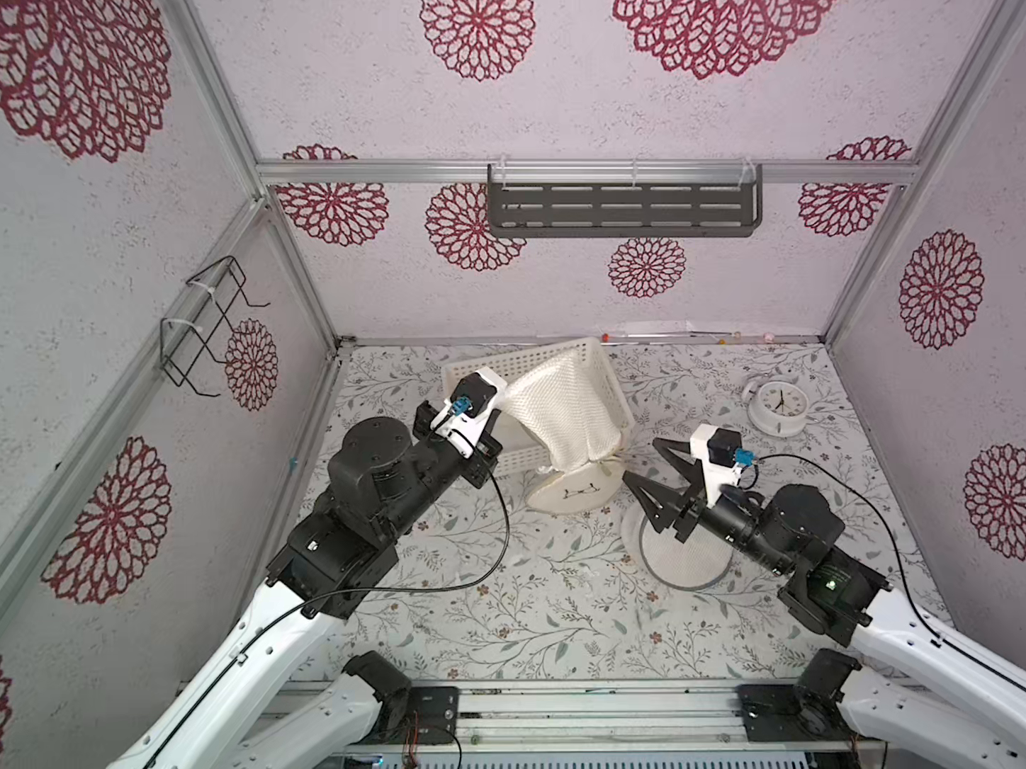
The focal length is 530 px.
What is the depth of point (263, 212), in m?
0.953
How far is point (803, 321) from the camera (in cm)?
125.4
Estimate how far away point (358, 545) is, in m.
0.466
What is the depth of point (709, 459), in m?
0.569
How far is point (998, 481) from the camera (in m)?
0.816
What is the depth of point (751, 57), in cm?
83.1
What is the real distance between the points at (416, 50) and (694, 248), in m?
0.634
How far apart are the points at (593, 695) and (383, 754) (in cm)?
30.3
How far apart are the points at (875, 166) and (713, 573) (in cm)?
79.0
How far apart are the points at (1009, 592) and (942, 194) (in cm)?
65.9
